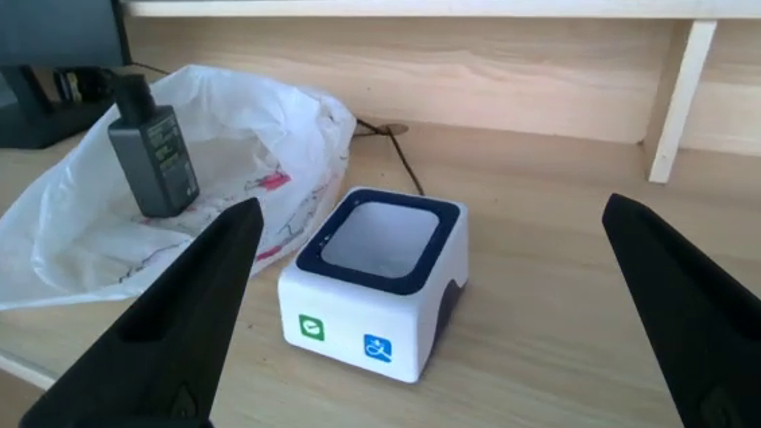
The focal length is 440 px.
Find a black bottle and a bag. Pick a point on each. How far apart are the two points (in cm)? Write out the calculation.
Black bottle: pixel (146, 139), depth: about 42.6 cm
Bag: pixel (72, 249), depth: about 40.0 cm
Gap in the image plane: about 11.8 cm
Depth gap = 42.6 - 40.0 = 2.6 cm
Straight-line distance = sqrt(gap in the image plane^2 + depth gap^2) = sqrt(11.8^2 + 2.6^2) = 12.1 cm
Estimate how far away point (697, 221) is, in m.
0.417
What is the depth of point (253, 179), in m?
0.535
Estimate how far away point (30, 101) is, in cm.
77.6
